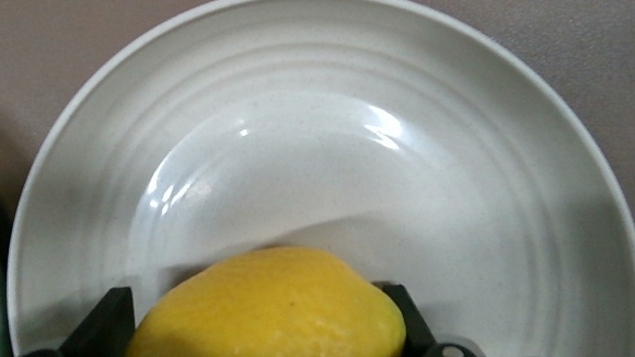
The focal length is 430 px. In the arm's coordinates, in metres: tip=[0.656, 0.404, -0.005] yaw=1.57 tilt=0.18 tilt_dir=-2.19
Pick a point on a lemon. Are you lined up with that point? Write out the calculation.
Lemon: pixel (276, 322)
Where the gripper would land: (259, 291)
Error right in the image: about 0.016 m
Error up in the image: about 0.013 m (measured in the arm's xy plane; from this camera angle, the point appears below the landing spot)
Image right, in the arm's axes = (cos(yaw), sin(yaw)) = (cos(1.57), sin(1.57)) = (0.001, 1.000)
Image up, in the arm's axes = (-sin(yaw), cos(yaw)) = (-1.000, 0.001)
Move = error right * image right + error up * image up = 0.016 * (0.001, 1.000) + 0.013 * (-1.000, 0.001) = (-0.013, 0.016) m
Goal = tip + move = (0.656, 0.404) + (-0.013, 0.016) = (0.643, 0.420) m
Length of the move = sqrt((-0.013)^2 + 0.016^2) = 0.021 m
Lined up (within 0.02 m)? 0.021 >= 0.02, so no
